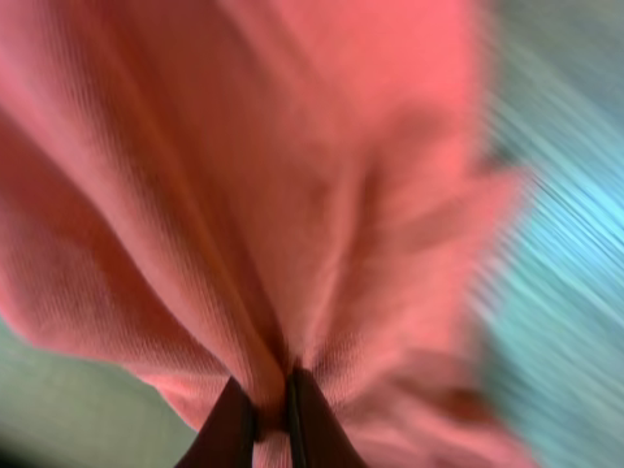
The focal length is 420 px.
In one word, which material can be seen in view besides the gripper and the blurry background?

Fabric

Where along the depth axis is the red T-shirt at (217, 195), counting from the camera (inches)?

4.9 inches

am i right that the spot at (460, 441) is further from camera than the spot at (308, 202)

yep

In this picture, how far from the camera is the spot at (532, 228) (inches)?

5.1 inches

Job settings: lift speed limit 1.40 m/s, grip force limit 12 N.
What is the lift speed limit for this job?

1.40 m/s

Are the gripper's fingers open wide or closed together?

The fingers are closed or nearly closed, with their tips close together.

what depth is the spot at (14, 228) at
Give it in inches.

5.1 inches

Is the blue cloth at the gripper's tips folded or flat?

The cloth at the gripper's tips is red or coral rather than blue, and it is bunched into folds.

